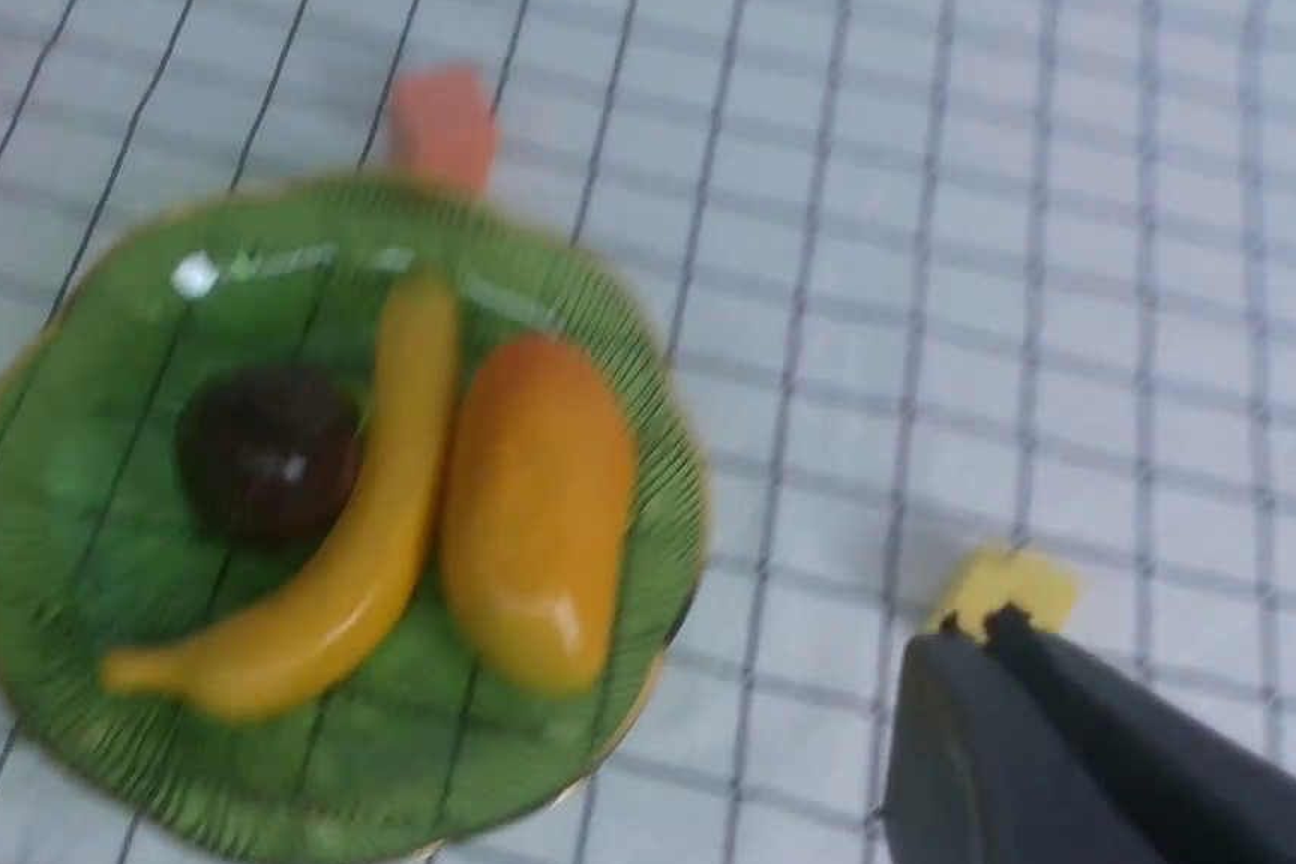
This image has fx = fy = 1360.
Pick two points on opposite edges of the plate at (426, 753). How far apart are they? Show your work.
True size: about 25.9 cm
Opposite edges: (275, 194), (402, 857)
Apparent size = sqrt((402 - 275)^2 + (857 - 194)^2) = 675 px
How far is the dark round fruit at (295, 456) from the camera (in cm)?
46.8
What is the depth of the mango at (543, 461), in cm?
48.0
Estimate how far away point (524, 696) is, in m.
0.486
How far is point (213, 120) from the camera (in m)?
0.614
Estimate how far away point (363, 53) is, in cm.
64.0
